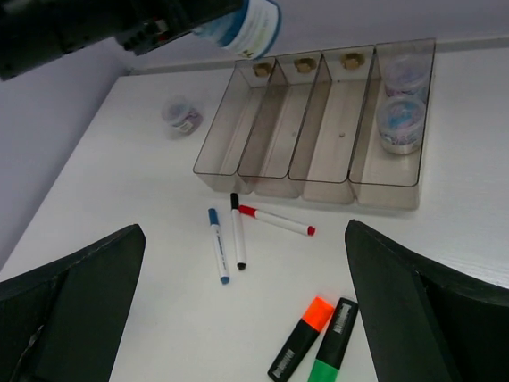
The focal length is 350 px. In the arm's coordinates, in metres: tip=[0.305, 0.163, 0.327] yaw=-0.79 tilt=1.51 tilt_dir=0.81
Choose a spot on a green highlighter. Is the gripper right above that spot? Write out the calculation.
Green highlighter: at (337, 338)
Where the gripper would land: (365, 355)
Gap right in the picture: about -0.026 m
Gap up in the picture: about 0.018 m
Picture right, in the arm's axes = (cos(yaw), sin(yaw)) = (cos(-0.79), sin(-0.79)) = (0.704, -0.710)
Picture up, in the arm's axes = (-sin(yaw), cos(yaw)) = (0.710, 0.704)
Move = gap right * picture right + gap up * picture up = -0.026 * (0.704, -0.710) + 0.018 * (0.710, 0.704) = (-0.006, 0.031) m
New position = tip + move = (0.305, 0.163) + (-0.006, 0.031) = (0.299, 0.194) m
Length of the move = sqrt((-0.006)^2 + 0.031^2) = 0.032 m
Lined up (within 0.02 m)? 0.032 >= 0.02, so no
